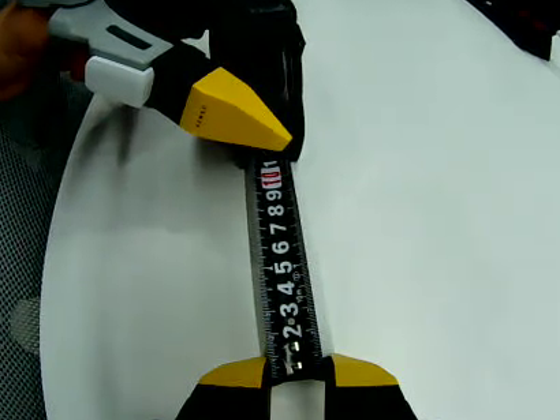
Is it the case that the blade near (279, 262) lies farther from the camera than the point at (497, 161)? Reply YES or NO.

NO

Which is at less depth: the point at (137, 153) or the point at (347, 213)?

point at (347, 213)

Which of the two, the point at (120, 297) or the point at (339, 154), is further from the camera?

point at (339, 154)

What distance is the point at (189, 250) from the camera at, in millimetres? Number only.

155

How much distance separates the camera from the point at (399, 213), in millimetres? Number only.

156

